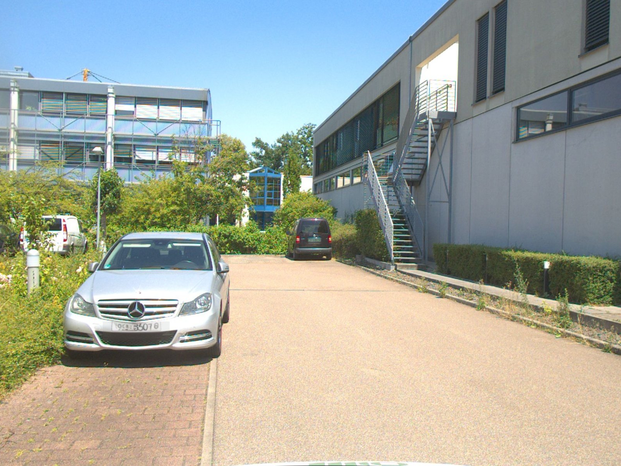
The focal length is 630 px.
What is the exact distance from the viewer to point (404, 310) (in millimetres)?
12163

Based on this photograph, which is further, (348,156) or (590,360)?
(348,156)

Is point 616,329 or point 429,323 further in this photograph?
point 429,323

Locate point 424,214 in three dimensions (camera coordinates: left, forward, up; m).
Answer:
(-4.62, 25.24, 0.72)

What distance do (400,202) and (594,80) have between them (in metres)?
15.3

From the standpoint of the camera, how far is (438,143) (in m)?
23.8

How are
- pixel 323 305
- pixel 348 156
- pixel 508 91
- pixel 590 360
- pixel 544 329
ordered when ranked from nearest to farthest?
pixel 590 360 < pixel 544 329 < pixel 323 305 < pixel 508 91 < pixel 348 156

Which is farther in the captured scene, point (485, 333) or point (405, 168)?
point (405, 168)

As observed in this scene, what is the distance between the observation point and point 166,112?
4843cm

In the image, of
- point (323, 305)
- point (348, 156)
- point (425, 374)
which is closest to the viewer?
point (425, 374)

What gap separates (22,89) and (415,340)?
129 ft

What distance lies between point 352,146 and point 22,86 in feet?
71.4

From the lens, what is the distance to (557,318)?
1050cm

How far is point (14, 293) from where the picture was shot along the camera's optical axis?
8668 mm

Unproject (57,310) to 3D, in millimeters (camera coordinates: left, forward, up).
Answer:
(2907, 7281, -846)

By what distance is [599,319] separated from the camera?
31.7 feet

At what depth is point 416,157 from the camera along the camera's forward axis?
2459 cm

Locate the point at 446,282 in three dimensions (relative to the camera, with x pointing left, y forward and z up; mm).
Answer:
(-3575, 16353, -1229)

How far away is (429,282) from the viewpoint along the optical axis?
1704 cm

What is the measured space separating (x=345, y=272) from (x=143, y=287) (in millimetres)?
15493

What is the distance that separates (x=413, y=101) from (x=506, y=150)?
246 inches

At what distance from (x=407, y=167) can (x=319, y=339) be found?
56.2 ft

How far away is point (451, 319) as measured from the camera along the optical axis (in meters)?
11.2
